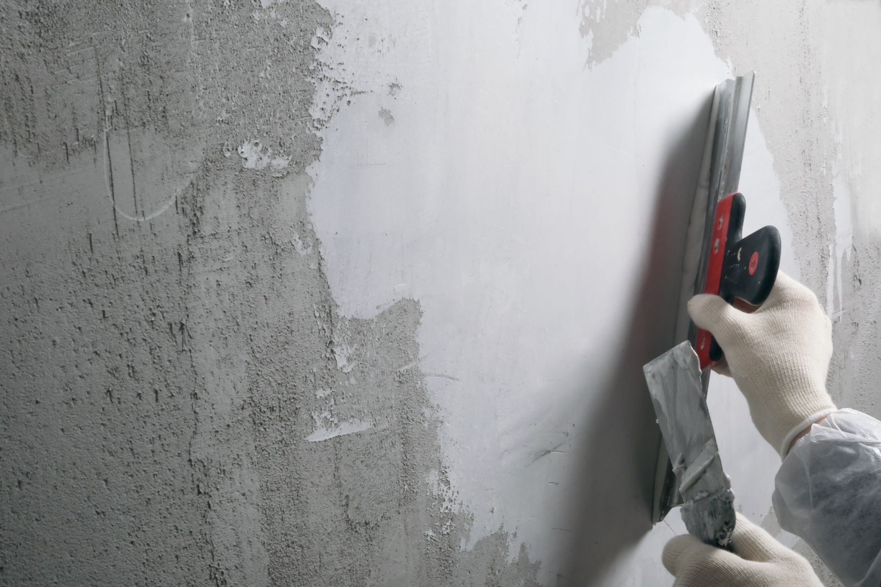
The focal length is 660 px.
Operator: how long is the plastering trowel actually, not in the image
I need it in centimeters. A rough figure will do.
Robot: approx. 44 cm
Operator: What does the white knit glove at (774, 357) measure across (centimeters)? A rough figure will do.
Robot: approx. 10 cm
Operator: Give me a length estimate for the trowel metal blade at (698, 234). I need it in centimeters. A rough figure will do.
Robot: approx. 49 cm
Operator: dist the trowel metal blade at (698, 234) to the white knit glove at (774, 357) (centimeters)? A rough figure will do.
Robot: approx. 21 cm
